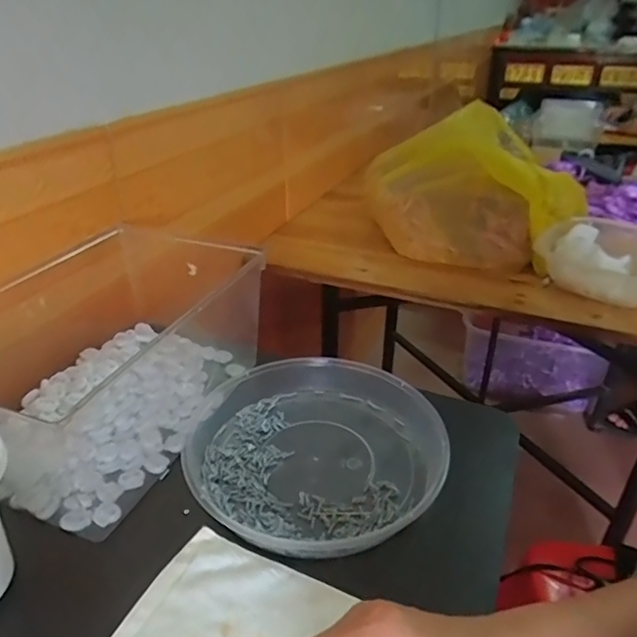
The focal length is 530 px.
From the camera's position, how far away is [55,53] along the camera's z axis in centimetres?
190.0

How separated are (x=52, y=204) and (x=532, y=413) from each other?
5.175 feet

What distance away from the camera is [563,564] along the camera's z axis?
709 mm

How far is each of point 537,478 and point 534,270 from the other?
0.75 meters

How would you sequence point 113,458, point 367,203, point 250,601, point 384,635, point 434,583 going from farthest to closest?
1. point 367,203
2. point 434,583
3. point 113,458
4. point 250,601
5. point 384,635

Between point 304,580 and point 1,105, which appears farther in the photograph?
point 1,105

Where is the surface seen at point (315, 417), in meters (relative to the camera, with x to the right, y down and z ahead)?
(-0.004, 0.104, 0.552)

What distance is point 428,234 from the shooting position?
35.72 inches

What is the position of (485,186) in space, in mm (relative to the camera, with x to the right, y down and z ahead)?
(286, -227, 901)

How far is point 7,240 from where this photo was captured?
1.748 ft

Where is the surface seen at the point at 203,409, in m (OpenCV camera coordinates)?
(-0.119, 0.095, 0.545)

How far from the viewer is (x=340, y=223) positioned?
1106mm

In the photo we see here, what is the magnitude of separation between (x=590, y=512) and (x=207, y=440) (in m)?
1.22

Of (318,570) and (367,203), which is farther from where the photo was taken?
(367,203)

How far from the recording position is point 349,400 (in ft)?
1.89

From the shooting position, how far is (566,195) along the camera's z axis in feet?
2.91

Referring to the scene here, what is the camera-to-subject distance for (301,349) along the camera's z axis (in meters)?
1.28

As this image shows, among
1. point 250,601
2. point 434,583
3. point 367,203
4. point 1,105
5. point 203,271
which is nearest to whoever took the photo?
point 250,601

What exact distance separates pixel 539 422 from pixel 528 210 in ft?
3.54

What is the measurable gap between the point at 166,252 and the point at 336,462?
1.157 feet

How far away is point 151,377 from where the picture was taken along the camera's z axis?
0.58 metres

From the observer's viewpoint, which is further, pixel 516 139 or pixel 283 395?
pixel 516 139

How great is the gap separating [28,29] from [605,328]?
6.740 feet
